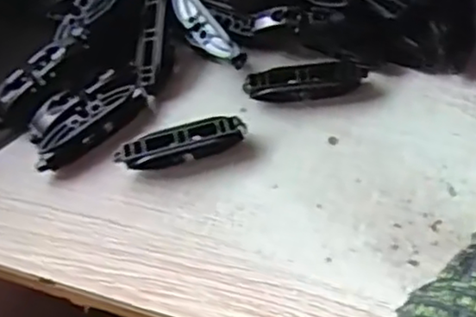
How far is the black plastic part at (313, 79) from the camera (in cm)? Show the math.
Opposite edges: (242, 87), (368, 73)
Physical span ≈ 8.6 cm
Span in the image = √((368 − 242)² + (87 − 73)²) = 127 px
Focal length ≈ 660 px
Depth = focal length × physical span ÷ span in the image = 660 × 8.6 ÷ 127 = 44.7 cm
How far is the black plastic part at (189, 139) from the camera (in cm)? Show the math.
Opposite edges: (114, 161), (246, 125)
Physical span ≈ 8.8 cm
Span in the image = √((246 − 114)² + (161 − 125)²) = 137 px
Depth = focal length × physical span ÷ span in the image = 660 × 8.8 ÷ 137 = 42.4 cm
